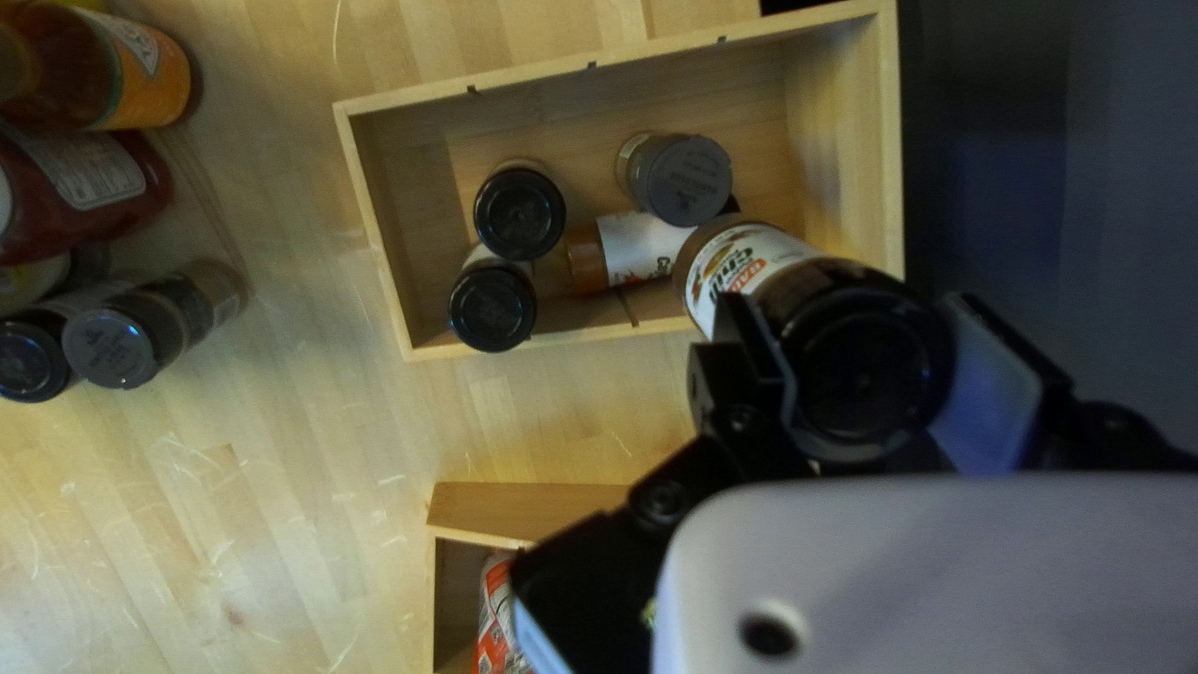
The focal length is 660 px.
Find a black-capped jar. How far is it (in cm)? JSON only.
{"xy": [518, 202], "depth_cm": 31.1}
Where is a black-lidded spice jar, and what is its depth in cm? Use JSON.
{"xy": [493, 298], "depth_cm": 32.3}
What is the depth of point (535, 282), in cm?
42.8
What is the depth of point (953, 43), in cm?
48.2
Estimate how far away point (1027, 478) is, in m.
0.093
